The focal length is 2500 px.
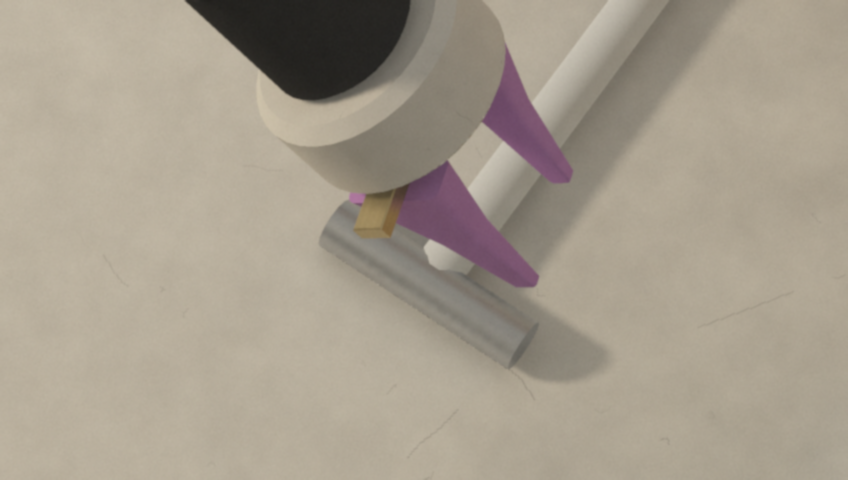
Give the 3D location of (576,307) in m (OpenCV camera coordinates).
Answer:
(0.074, 0.033, 1.208)

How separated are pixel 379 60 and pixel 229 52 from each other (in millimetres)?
519

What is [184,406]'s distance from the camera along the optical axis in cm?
118.9

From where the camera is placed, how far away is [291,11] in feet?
2.375

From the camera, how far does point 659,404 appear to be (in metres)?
1.190

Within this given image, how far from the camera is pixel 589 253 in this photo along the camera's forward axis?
3.997ft

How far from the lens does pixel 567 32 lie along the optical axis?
1262mm

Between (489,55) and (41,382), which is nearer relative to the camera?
(489,55)

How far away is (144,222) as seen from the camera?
4.013 ft

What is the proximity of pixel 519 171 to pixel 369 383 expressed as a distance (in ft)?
0.411

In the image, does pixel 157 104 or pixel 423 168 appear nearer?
pixel 423 168

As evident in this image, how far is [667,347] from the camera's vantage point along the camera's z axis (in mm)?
1201

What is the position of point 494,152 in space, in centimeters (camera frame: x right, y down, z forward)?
(3.5, -4.3, 123.8)

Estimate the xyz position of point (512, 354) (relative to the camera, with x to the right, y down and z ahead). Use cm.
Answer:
(4.2, 5.4, 117.5)

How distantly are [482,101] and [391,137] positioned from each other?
0.104 feet

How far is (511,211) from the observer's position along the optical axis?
47.63 inches

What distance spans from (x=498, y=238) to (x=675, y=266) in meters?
0.414

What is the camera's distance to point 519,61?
125.6 centimetres

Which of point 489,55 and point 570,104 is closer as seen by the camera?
point 489,55

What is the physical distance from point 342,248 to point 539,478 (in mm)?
144

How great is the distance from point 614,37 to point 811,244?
0.140m
